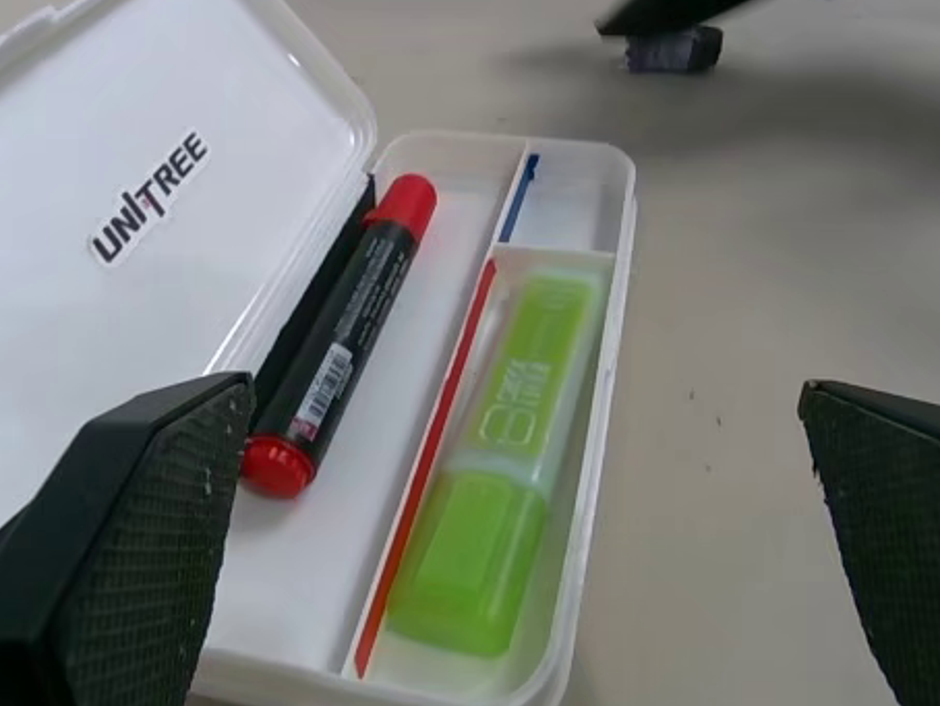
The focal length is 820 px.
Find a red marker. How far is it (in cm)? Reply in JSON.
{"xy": [295, 431], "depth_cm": 19.3}
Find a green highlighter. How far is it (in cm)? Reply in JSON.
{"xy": [460, 586], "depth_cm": 16.8}
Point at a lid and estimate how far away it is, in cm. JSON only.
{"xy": [96, 224], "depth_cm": 19.2}
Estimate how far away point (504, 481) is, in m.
0.185
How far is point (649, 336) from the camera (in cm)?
23.2
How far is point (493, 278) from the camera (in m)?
0.247
